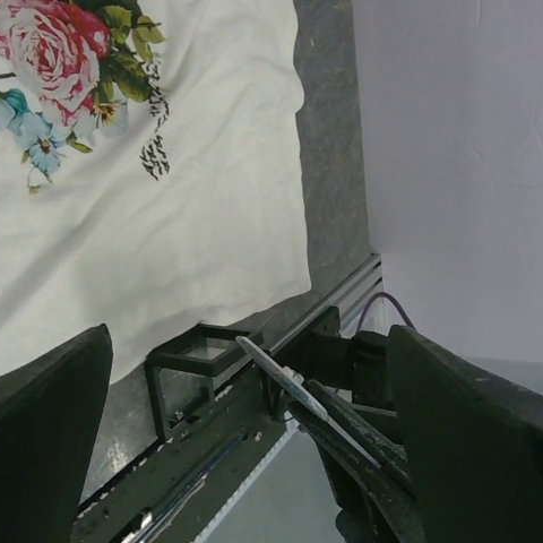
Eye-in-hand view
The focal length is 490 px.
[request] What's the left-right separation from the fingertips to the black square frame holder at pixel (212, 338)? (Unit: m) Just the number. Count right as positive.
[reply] -0.035
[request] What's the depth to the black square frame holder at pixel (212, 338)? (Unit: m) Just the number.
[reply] 0.441
